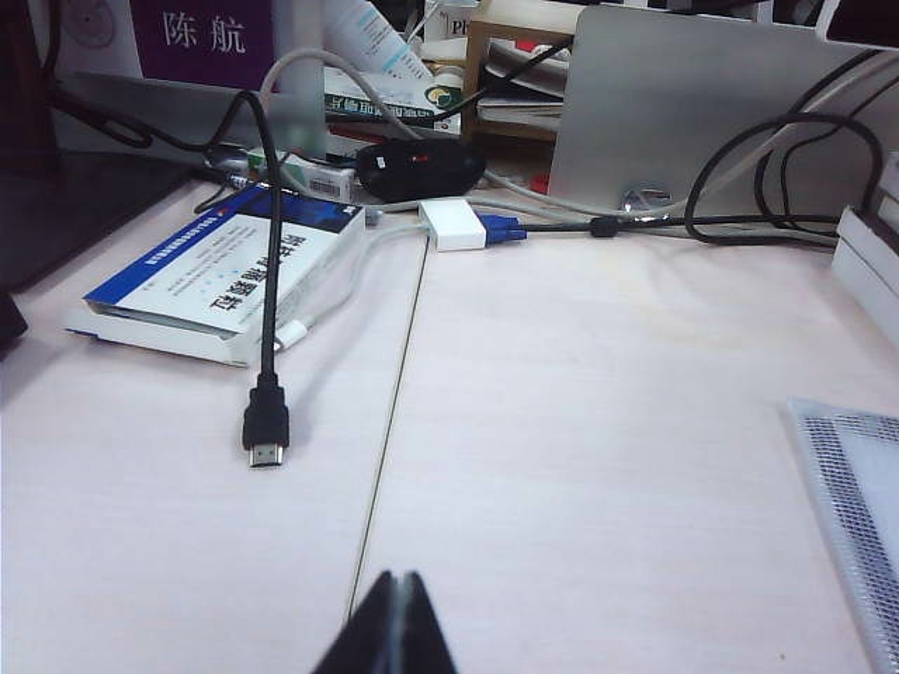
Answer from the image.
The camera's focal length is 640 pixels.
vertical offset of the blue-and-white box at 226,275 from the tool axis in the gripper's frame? 2.8 in down
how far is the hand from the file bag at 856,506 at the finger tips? 11.3 in
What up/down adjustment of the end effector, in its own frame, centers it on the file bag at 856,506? 5.3 in down
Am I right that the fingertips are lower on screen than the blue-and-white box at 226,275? yes
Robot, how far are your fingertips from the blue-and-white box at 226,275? 12.5 in
